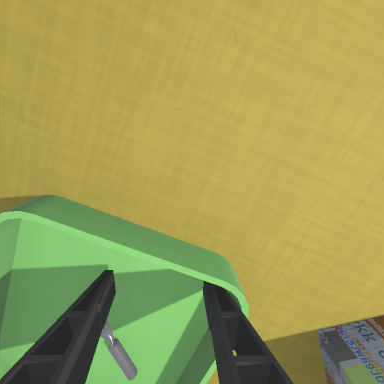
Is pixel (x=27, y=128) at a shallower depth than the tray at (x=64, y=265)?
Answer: Yes.
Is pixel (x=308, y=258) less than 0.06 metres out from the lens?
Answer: No.
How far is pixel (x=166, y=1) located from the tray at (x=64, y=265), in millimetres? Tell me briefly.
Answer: Between pixel (x=166, y=1) and the tray at (x=64, y=265), the distance is 143 millimetres.
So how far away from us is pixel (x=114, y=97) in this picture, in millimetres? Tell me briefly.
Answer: Pixel (x=114, y=97) has a depth from the camera of 93 millimetres.
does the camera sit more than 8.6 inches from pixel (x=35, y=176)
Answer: No.
